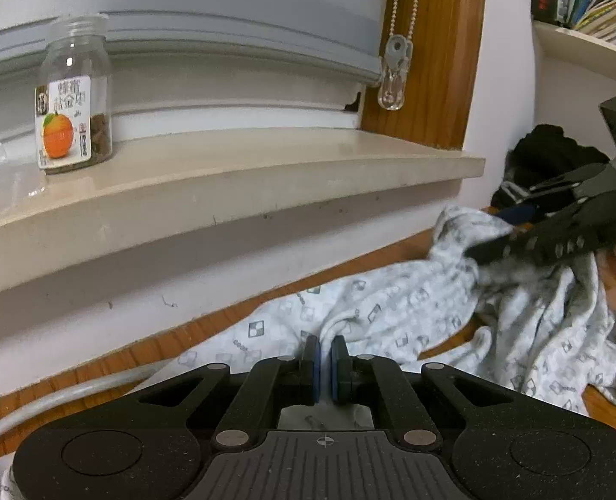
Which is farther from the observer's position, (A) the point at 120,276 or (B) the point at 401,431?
(A) the point at 120,276

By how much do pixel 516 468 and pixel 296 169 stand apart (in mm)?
159

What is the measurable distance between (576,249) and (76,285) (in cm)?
29.2

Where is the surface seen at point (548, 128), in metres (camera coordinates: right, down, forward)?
(0.567, -0.303, 0.564)

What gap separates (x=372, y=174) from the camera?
0.709 feet

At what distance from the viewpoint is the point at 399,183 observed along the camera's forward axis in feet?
0.802

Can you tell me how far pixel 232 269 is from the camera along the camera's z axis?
21.8 cm

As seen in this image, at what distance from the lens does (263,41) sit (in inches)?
8.58

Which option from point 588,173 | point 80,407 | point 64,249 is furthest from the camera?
point 588,173

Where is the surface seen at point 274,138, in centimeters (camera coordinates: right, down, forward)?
(-2.7, -8.7, 23.8)

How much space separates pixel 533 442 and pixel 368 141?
0.908ft

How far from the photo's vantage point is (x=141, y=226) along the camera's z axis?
0.120 metres

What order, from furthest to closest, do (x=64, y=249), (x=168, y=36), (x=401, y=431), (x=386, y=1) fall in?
1. (x=386, y=1)
2. (x=168, y=36)
3. (x=64, y=249)
4. (x=401, y=431)

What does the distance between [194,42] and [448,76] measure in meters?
0.260

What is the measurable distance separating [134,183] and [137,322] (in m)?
0.102

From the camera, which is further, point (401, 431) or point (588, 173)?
point (588, 173)

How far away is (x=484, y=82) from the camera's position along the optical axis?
0.383 m

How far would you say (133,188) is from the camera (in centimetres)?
11.3

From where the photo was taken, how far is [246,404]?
0.071 metres

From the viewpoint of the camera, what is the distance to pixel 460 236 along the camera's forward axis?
0.717 ft

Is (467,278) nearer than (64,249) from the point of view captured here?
No

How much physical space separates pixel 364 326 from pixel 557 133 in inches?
30.48

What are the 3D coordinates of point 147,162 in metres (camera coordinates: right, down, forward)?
(-0.082, -0.045, 0.145)
